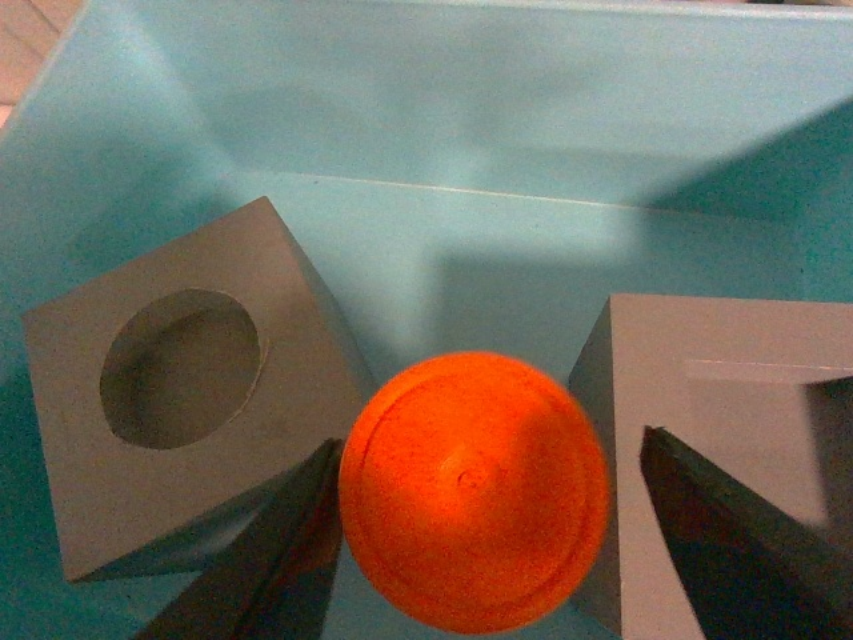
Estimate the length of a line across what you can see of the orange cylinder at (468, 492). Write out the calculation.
Actual size ≈ 4.5 cm
Endpoints: (340, 492), (608, 492)
Size in the image = 608 − 340 = 268 px
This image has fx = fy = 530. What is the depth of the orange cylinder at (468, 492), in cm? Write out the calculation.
Distance = focal length × actual size ÷ size in the image = 530 × 4.5 ÷ 268 = 8.9 cm
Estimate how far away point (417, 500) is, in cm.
9.0
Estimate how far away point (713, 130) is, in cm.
20.9
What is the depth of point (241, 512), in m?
0.154
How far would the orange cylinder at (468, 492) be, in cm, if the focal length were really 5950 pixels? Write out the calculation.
Distance = focal length × actual size ÷ size in the image = 5950 × 4.5 ÷ 268 = 99.9 cm
